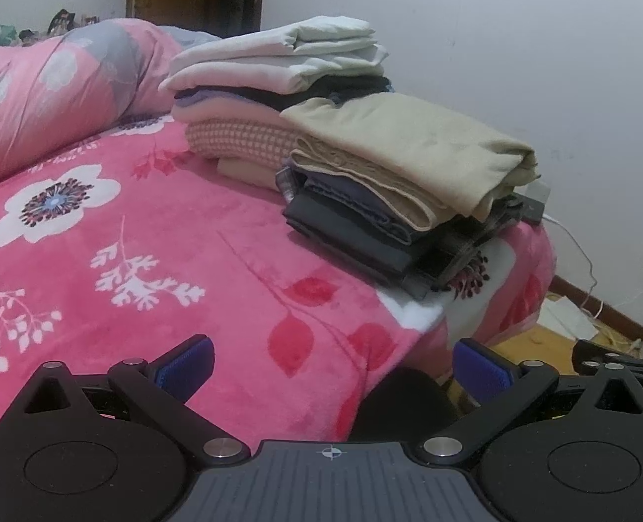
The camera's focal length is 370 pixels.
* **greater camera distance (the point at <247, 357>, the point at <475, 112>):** The point at <475, 112>.
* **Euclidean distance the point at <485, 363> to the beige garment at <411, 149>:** 25.6cm.
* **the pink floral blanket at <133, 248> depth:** 37.9cm.
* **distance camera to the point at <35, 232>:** 38.7cm.
